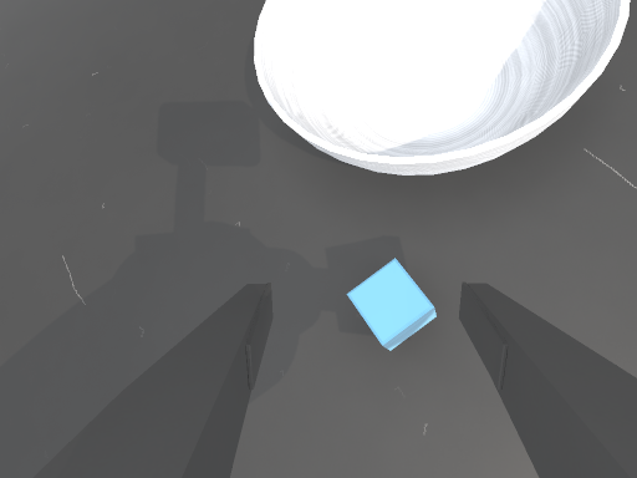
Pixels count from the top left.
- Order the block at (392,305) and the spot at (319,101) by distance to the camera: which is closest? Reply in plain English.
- The block at (392,305) is closer.
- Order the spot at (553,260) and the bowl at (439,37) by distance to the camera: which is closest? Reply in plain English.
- The spot at (553,260) is closer.
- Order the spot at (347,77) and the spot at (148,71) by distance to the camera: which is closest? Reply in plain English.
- The spot at (347,77) is closer.
